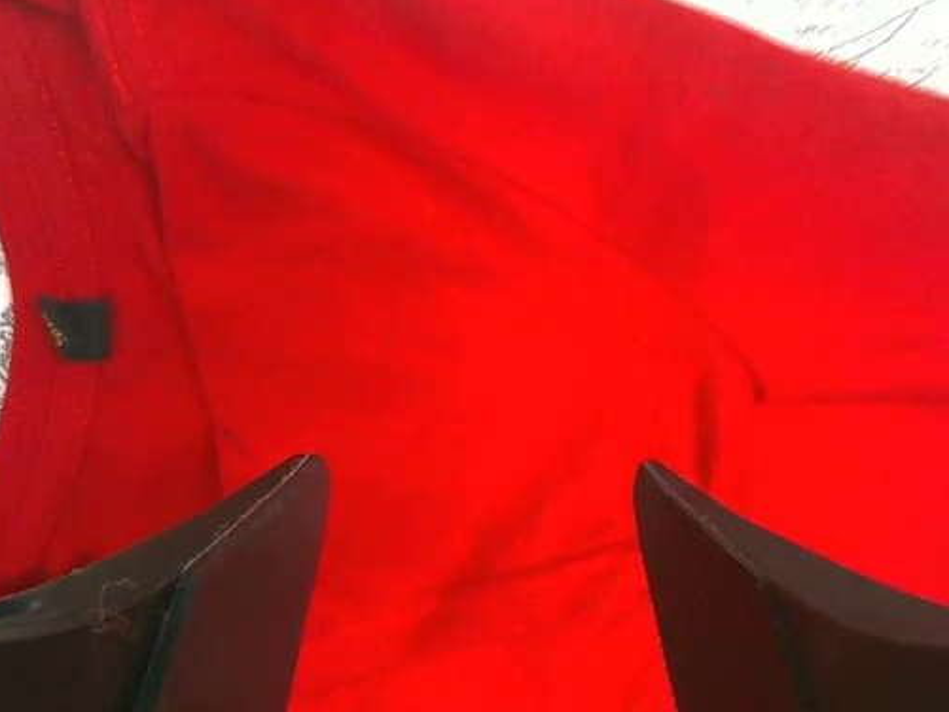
(1) Estimate how far the small black label at pixel (76, 322) sits to the left or right of the gripper tips. [mm] Leave out the unit. Positive means left.
Solution: +105
(2) What's the lateral misalignment of the red cloth at pixel (447, 213) relative to the jaws (mm)? Leave out the unit. Use signs: + is left.
Solution: +9
(3) How far forward along the tool axis does the small black label at pixel (76, 322) sit relative to the gripper's fingertips (mm)? Leave out the unit.
Solution: 54
